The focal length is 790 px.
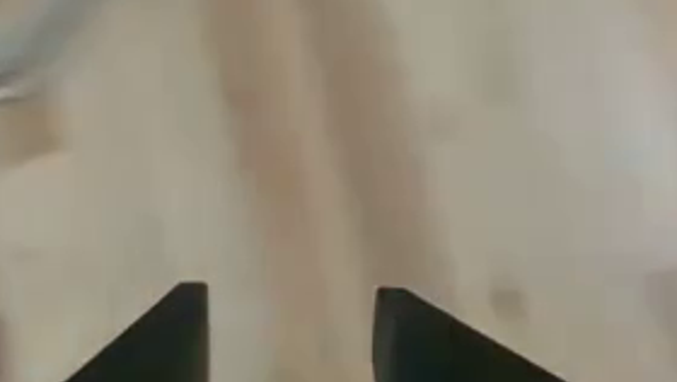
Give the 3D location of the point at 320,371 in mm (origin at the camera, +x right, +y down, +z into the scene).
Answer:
(-9, 76, 338)

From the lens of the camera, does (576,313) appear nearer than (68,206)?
Yes

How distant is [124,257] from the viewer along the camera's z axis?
368 mm

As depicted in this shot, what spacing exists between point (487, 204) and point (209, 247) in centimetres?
12.2

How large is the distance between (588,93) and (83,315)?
0.244 m

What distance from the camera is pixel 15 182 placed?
38.9cm

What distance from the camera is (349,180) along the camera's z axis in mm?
342

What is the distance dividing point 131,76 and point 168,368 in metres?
0.318

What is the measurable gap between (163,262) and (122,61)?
0.331 feet

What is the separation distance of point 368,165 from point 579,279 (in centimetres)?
9.3

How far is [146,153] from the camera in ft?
1.211

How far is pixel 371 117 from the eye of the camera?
1.123 feet

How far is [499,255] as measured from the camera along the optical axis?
323 millimetres

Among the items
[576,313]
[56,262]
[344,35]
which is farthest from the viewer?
[56,262]

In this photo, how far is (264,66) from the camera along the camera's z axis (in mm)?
357

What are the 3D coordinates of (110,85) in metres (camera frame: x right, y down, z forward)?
(-0.113, -0.052, 0.378)

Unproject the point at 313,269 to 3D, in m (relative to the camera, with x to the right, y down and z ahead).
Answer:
(-0.012, 0.034, 0.342)

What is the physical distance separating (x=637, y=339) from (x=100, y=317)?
0.754 feet

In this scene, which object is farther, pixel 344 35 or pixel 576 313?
pixel 344 35

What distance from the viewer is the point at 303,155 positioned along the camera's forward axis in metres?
0.349

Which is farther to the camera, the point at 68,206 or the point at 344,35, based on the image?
the point at 68,206

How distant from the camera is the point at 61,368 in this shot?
0.371 m

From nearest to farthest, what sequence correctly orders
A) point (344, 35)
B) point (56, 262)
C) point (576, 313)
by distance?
point (576, 313) → point (344, 35) → point (56, 262)
